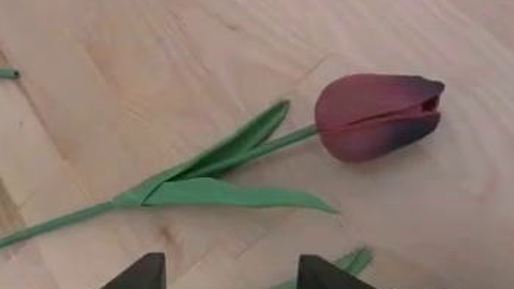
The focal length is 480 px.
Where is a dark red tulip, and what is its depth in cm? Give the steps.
Location: (375, 107)
Edges: (316, 118), (439, 118)
Size in pixels = 439 - 316 = 123 px
True size ~ 4.3 cm
Distance from the camera = focal length * true size / size in pixels = 480 * 4.3 / 123 = 16.8 cm
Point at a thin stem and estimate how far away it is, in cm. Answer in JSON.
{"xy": [78, 216], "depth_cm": 26.7}
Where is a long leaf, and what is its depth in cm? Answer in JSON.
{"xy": [203, 191], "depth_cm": 22.2}
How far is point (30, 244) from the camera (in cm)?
28.4
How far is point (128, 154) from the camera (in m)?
0.257
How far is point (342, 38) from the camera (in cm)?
21.1
